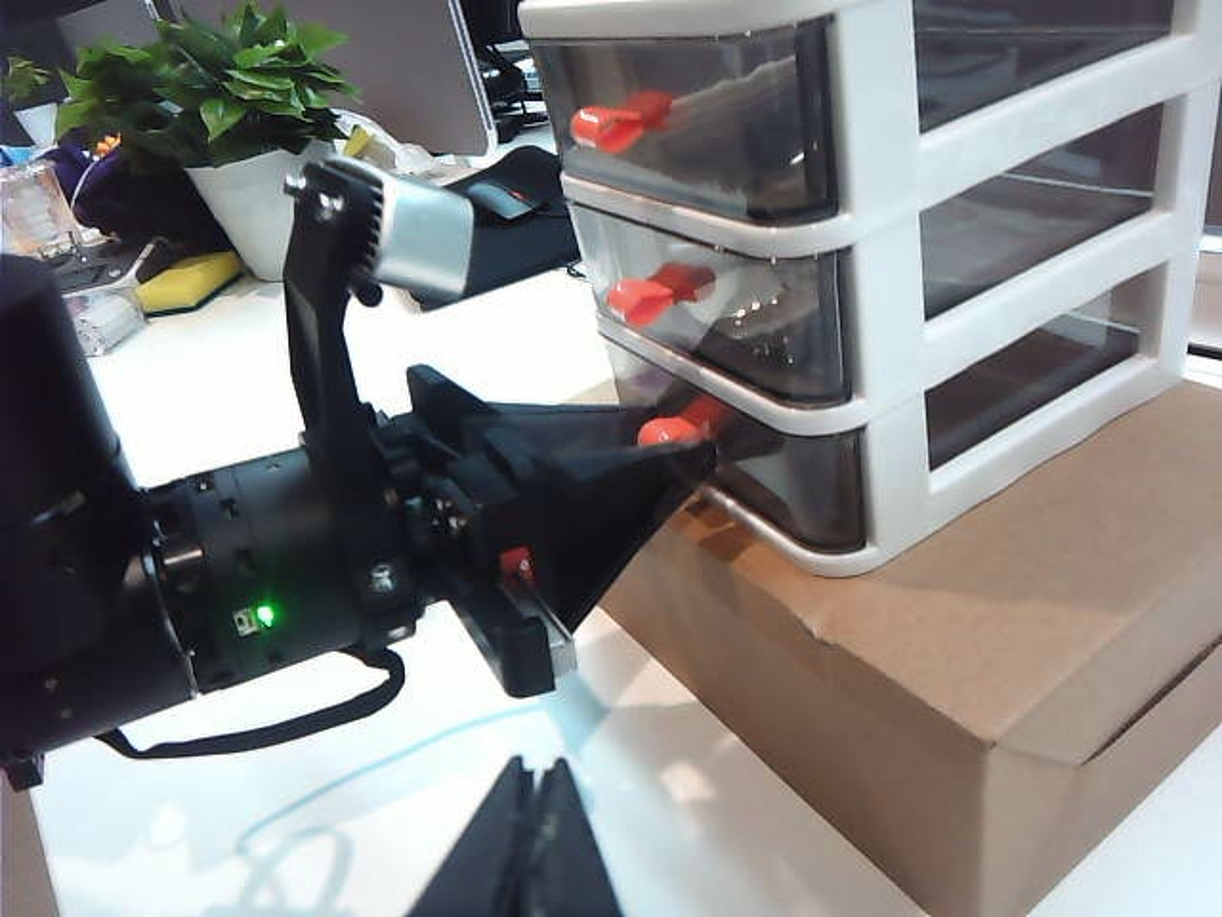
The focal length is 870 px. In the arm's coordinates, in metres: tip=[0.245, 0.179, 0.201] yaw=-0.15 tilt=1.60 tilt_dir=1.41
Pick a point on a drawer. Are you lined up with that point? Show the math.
Drawer: at (783, 325)
Spot straight below the gripper: below the picture
Error right in the picture ≈ 0.047 m
Error up in the picture ≈ 0.150 m
Picture right, in the arm's axes = (cos(yaw), sin(yaw)) = (cos(-0.15), sin(-0.15)) = (0.989, -0.149)
Picture up, in the arm's axes = (-sin(yaw), cos(yaw)) = (0.149, 0.989)
Move = error right × picture right + error up × picture up = 0.047 × (0.989, -0.149) + 0.150 × (0.149, 0.989) = (0.069, 0.141) m
Target = tip + move = (0.245, 0.179) + (0.069, 0.141) = (0.314, 0.320) m
Distance to move = √(0.069² + 0.141²) = 0.157 m
Lined up (within 0.02 m)? 0.157 ≥ 0.02, so no
